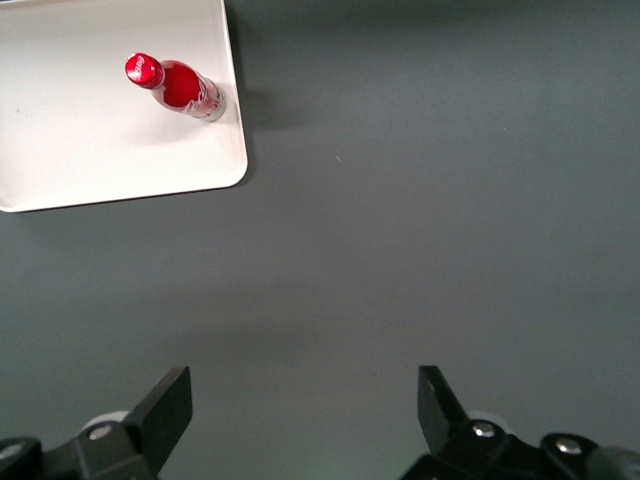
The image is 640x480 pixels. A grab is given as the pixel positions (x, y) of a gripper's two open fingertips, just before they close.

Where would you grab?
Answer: [[155, 106], [175, 58]]

